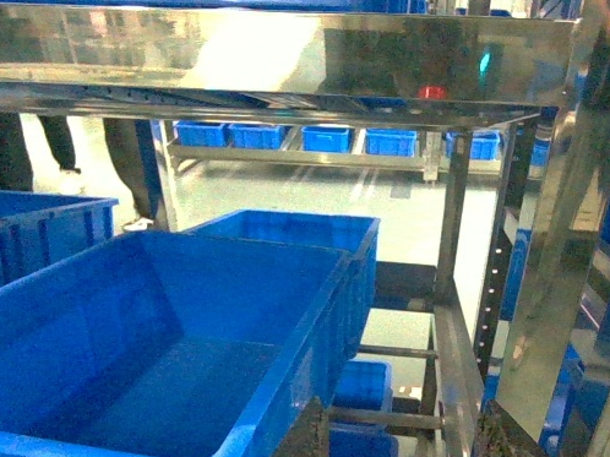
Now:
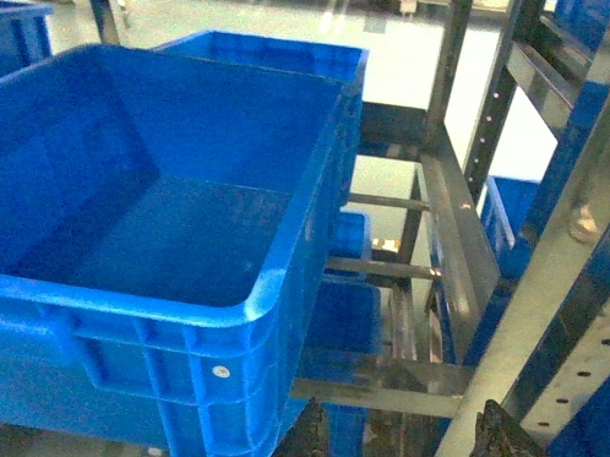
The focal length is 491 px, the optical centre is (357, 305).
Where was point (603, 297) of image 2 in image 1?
[585, 443]
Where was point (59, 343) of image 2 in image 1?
out of view
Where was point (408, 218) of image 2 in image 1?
[428, 366]
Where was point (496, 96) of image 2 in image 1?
[499, 251]
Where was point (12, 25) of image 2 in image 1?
[84, 215]
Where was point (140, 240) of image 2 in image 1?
[157, 395]
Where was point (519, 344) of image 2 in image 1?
out of view
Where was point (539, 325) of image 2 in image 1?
out of view
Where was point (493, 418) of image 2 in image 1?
on the gripper
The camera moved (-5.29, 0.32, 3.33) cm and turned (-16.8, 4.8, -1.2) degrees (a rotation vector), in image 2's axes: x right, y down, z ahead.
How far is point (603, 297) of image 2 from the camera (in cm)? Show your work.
In image 1: (585, 443)
Lens distortion: small
Without the rotation = (585, 443) rotated by (16.8, -4.8, 1.2) degrees = (528, 297)
Shift in x = 528 - 603 = -75 px
Pixels from centre = 528 - 357 = 171 px
Depth = (focal length × move right - pixels from centre × move ahead) / shift = (491 × (-5.29) - 171 × 3.33) / (-75) = (-2597.39 - 569.43) / (-75) = -3166.82 / (-75) = 42.2 cm
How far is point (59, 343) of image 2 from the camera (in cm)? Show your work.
In image 1: out of view, so can't triangulate
Depth by eye ≈ 25.8 cm
